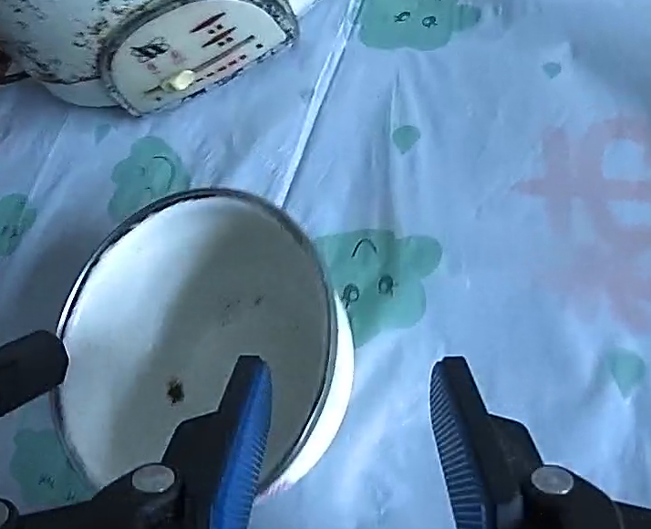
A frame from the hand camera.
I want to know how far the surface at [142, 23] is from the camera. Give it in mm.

about 218mm

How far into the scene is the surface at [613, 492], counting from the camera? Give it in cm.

about 13.9cm

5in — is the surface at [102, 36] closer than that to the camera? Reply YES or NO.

NO

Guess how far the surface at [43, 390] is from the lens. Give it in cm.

about 16.1cm

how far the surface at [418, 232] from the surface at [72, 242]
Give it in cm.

about 18.0cm

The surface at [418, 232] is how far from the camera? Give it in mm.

about 196mm

